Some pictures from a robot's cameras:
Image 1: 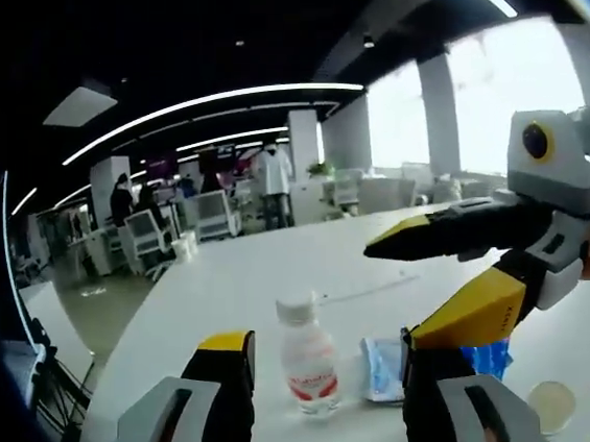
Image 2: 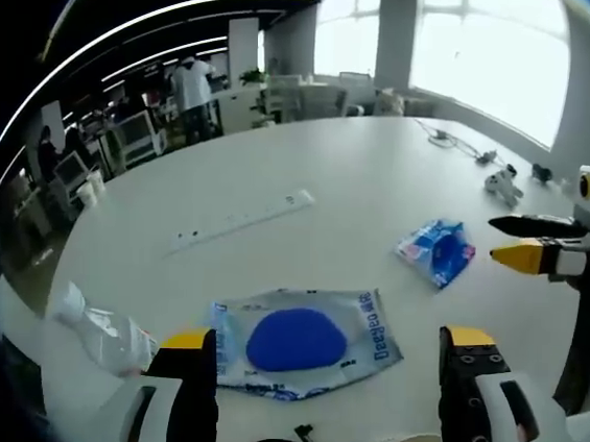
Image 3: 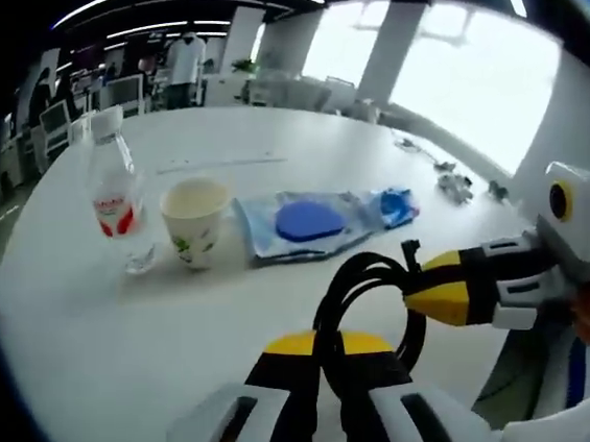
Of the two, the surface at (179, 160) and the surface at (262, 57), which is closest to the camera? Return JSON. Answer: {"result": "surface at (179, 160)"}
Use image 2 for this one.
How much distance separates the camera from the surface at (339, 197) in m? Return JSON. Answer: {"result_m": 0.45}
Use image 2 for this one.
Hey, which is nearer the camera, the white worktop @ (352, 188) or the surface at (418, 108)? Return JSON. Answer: {"result": "white worktop @ (352, 188)"}
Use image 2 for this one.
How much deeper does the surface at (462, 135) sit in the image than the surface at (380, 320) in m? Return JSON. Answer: {"result_m": 0.75}
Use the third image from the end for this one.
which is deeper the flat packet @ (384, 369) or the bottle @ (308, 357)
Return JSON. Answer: {"result": "flat packet"}
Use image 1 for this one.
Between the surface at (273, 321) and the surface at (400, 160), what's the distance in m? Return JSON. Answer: {"result_m": 3.74}
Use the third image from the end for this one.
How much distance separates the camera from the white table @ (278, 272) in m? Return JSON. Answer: {"result_m": 0.60}
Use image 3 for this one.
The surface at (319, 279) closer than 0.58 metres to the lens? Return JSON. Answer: {"result": true}
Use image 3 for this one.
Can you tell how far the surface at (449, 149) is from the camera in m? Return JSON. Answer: {"result_m": 1.77}
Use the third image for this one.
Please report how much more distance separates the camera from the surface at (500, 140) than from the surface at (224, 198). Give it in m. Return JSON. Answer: {"result_m": 1.08}
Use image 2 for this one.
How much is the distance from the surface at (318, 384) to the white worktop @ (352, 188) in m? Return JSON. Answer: {"result_m": 0.39}
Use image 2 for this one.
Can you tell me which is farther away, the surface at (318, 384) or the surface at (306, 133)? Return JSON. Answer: {"result": "surface at (306, 133)"}
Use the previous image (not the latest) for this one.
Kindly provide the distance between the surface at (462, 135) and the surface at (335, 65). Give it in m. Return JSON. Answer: {"result_m": 3.01}
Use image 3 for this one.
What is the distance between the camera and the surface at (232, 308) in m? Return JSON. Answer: {"result_m": 0.21}
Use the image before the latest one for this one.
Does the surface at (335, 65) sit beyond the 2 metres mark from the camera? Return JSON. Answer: {"result": true}
